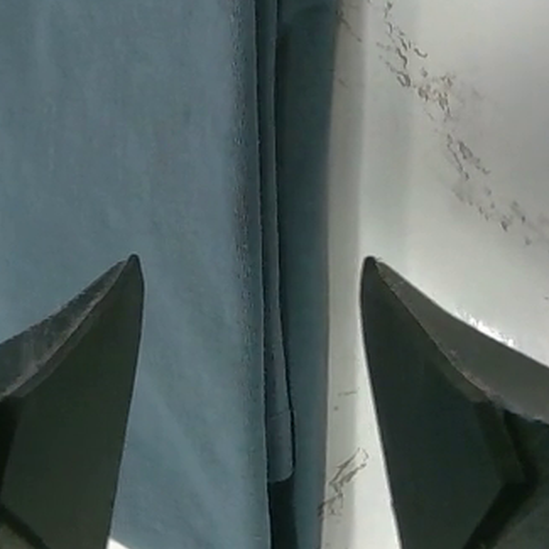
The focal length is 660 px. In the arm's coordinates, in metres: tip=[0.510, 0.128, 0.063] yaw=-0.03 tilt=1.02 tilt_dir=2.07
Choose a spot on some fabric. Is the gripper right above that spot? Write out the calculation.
Fabric: at (90, 92)
Going straight down, the gripper lands at: (358, 253)
Gap right in the picture ≈ -0.078 m
Gap up in the picture ≈ 0.048 m
Picture right, in the arm's axes = (cos(yaw), sin(yaw)) = (cos(-0.03), sin(-0.03)) = (1.000, -0.030)
Picture up, in the arm's axes = (-sin(yaw), cos(yaw)) = (0.030, 1.000)
Move = gap right × picture right + gap up × picture up = -0.078 × (1.000, -0.030) + 0.048 × (0.030, 1.000) = (-0.077, 0.050) m
New position = tip + move = (0.510, 0.128) + (-0.077, 0.050) = (0.433, 0.178) m
Length of the move = √((-0.077)² + 0.050²) = 0.092 m
Lined up (within 0.02 m)? 0.092 ≥ 0.02, so no
